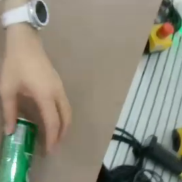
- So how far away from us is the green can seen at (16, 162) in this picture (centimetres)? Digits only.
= 33.1
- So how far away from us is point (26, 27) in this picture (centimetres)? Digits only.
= 32.8
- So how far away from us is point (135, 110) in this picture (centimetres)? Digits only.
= 65.6
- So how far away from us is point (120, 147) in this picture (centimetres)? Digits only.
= 60.3
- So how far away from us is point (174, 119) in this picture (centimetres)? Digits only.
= 69.2
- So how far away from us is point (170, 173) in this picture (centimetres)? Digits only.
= 59.9
